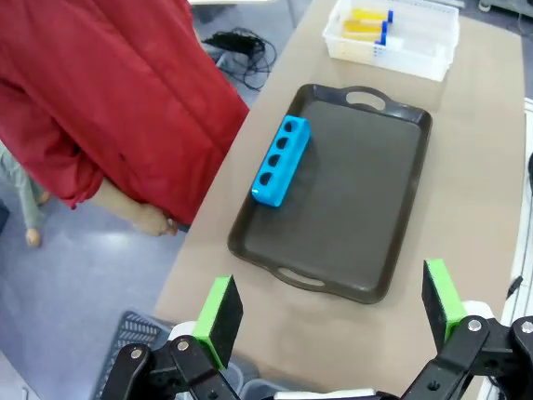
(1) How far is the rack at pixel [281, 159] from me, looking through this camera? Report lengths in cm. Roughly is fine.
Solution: 60 centimeters
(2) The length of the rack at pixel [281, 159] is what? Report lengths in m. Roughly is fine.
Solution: 0.18 meters
